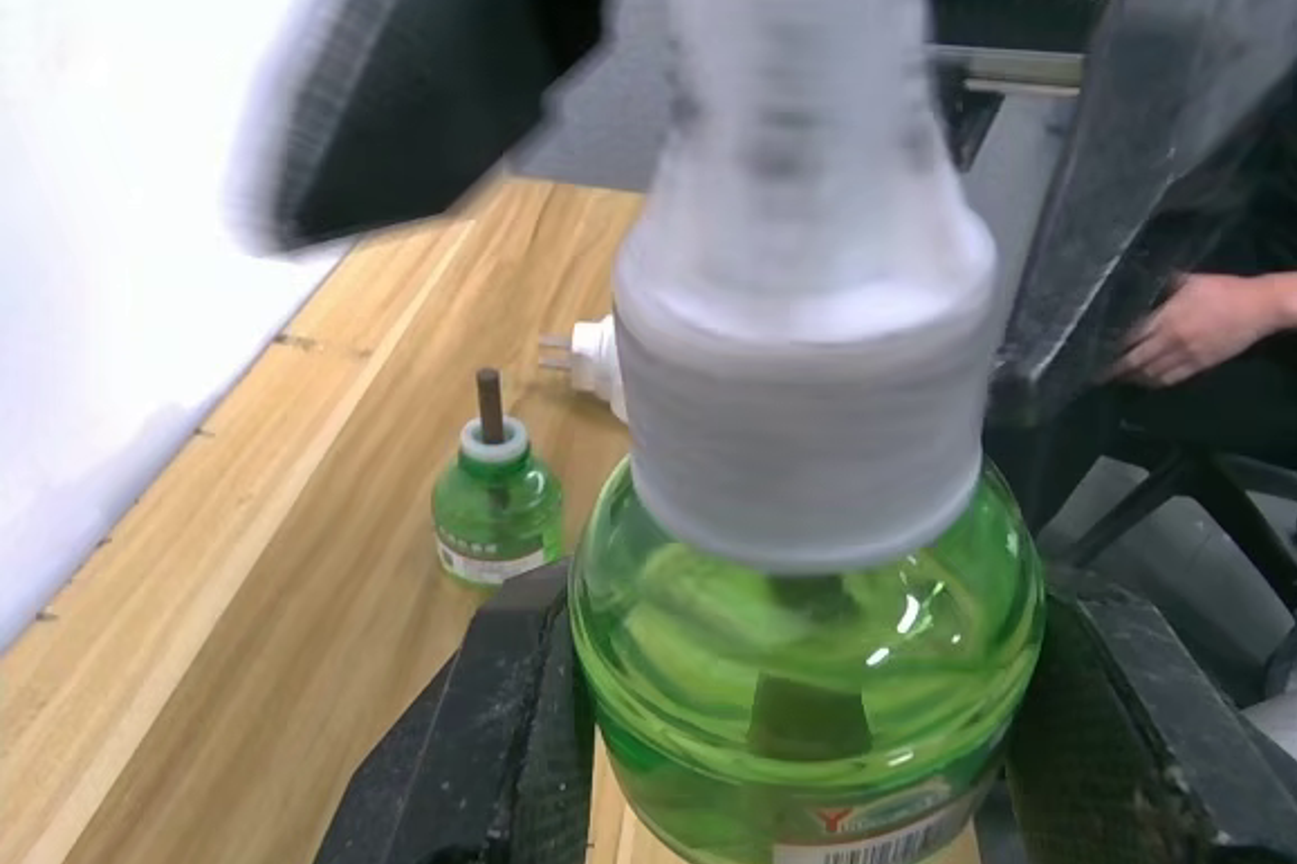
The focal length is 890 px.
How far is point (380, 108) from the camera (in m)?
0.08
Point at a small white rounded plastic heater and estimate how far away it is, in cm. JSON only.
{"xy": [591, 357], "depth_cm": 39.8}
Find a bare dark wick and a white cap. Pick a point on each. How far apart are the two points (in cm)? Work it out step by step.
Bare dark wick: pixel (490, 409), depth ≈ 28.5 cm
White cap: pixel (804, 396), depth ≈ 5.4 cm
Difference across the image ≈ 8.1 cm
Depth difference = 28.5 - 5.4 = 23.1 cm
Total distance = √(difference across the image² + depth difference²) = √(8.1² + 23.1²) = 24.5 cm
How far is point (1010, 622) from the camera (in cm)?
7.2
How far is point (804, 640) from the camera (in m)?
0.07
